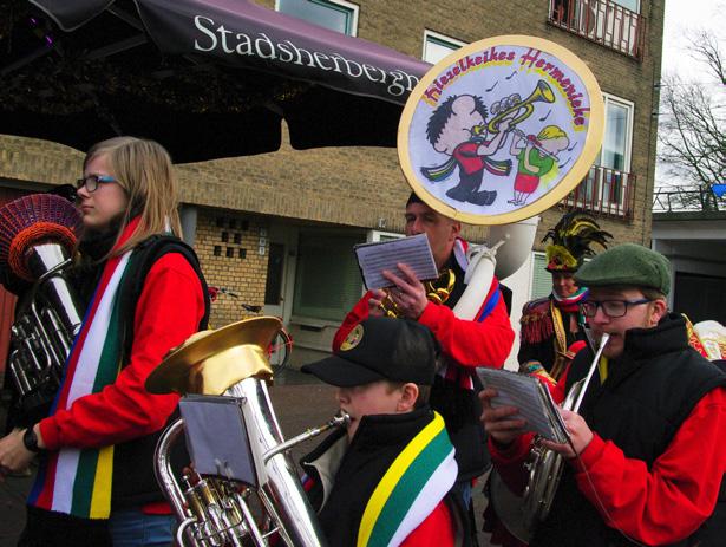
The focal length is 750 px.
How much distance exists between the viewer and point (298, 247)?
12.3 m

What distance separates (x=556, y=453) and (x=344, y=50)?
1992 millimetres

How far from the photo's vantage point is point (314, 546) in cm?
156

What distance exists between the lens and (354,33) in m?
10.6

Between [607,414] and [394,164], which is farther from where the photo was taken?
[394,164]

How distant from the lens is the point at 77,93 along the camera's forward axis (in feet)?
12.6

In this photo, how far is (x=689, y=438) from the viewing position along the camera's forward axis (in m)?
1.92

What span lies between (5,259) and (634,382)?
2216mm

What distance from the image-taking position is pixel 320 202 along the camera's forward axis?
34.7 ft

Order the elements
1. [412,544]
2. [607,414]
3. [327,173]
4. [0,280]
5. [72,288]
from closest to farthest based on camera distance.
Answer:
[412,544] → [607,414] → [72,288] → [0,280] → [327,173]

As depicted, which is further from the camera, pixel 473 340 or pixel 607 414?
pixel 473 340

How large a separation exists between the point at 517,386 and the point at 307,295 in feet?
34.3

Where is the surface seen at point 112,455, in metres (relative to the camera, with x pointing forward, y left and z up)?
(2.13, 0.72, -0.52)

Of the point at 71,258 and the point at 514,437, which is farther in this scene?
the point at 71,258

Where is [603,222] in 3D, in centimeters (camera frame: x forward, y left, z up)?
(1473, -476, 100)

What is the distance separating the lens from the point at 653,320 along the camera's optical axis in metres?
2.12

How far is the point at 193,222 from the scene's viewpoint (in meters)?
9.52

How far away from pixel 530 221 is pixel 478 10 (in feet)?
31.9

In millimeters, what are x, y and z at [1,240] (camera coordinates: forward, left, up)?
(2756, 1335, 122)

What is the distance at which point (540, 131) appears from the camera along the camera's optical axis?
8.36ft

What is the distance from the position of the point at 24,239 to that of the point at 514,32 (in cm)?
1083

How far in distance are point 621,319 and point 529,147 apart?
2.45 feet

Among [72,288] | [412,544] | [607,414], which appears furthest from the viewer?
[72,288]
